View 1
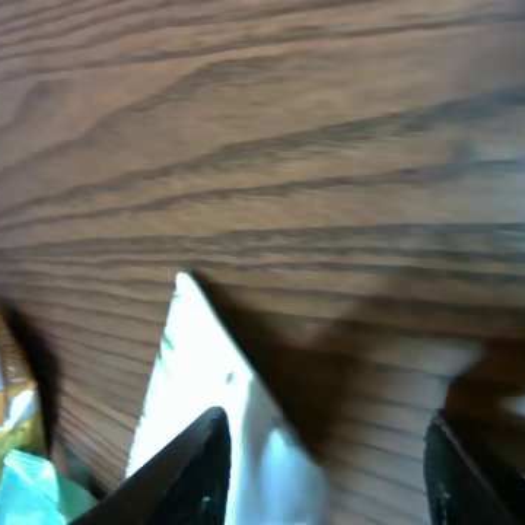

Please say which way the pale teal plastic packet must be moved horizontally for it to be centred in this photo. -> right
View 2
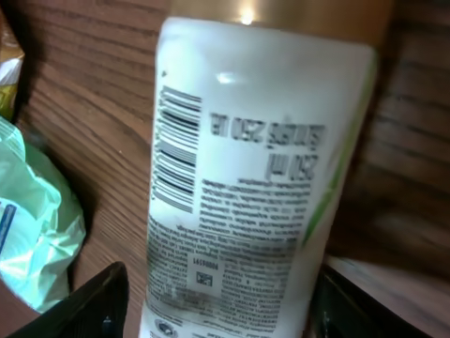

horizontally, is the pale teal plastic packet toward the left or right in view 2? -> left
